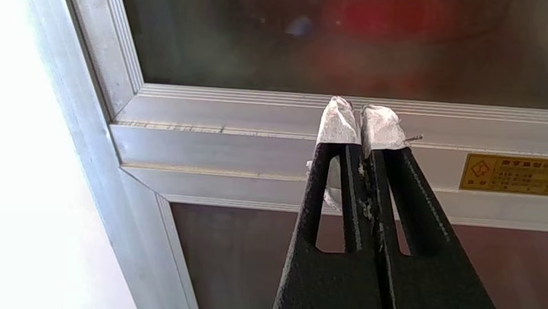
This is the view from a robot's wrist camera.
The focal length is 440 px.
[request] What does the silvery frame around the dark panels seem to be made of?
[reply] Metal, likely aluminium
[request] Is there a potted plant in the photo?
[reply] No
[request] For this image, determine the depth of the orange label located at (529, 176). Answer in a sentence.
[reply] From where the picture was taken, the orange label located at (529, 176) is about 30.3 cm away.
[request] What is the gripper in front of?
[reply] A framed door or window with dark panels
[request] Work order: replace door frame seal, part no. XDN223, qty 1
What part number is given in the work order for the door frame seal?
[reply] XDN223
